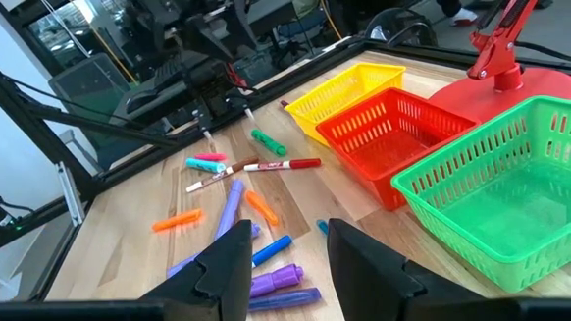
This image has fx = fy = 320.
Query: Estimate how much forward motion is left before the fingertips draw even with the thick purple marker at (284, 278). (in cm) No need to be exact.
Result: 15 centimetres
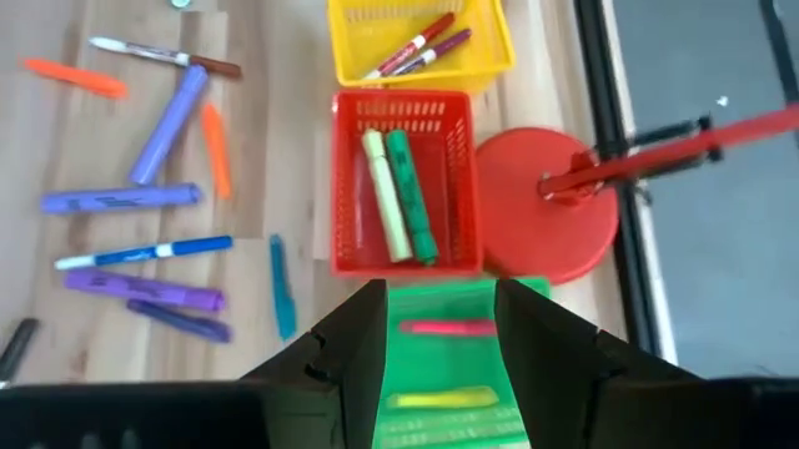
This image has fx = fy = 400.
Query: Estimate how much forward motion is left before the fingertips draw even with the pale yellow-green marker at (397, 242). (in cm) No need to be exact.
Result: 22 centimetres
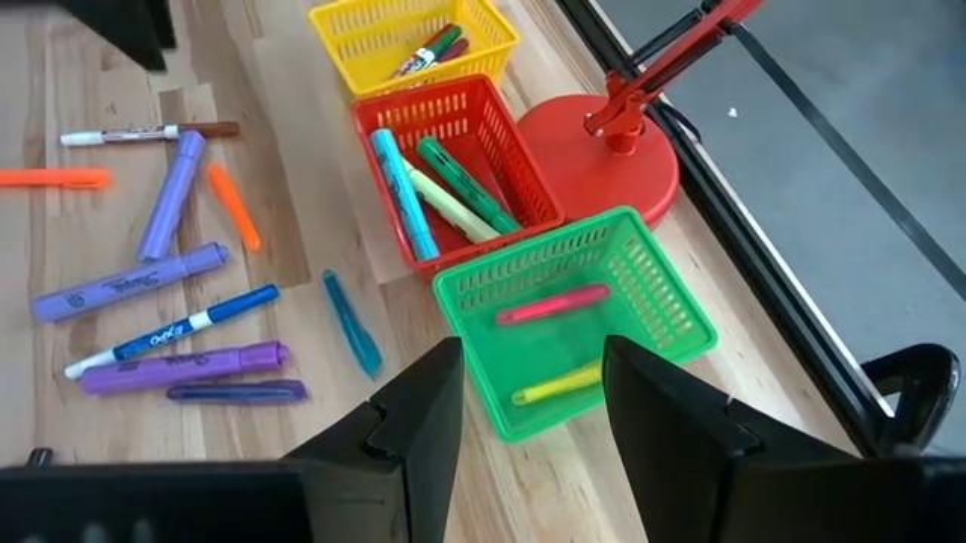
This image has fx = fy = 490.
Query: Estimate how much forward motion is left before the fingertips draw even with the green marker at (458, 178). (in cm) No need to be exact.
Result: 30 centimetres
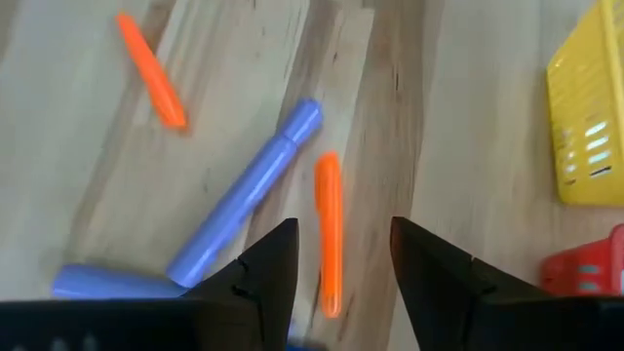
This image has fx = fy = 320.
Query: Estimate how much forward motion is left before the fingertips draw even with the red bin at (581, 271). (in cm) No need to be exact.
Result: 2 centimetres
